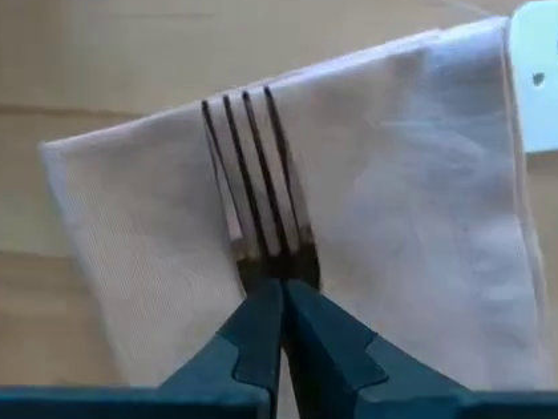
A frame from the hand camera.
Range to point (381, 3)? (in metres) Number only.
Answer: 0.119
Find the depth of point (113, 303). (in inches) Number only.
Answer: 5.2
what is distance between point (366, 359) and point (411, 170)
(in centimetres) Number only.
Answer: 7.3
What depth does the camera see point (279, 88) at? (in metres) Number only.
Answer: 0.120
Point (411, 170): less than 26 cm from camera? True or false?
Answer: true
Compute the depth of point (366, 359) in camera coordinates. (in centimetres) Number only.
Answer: 6.6
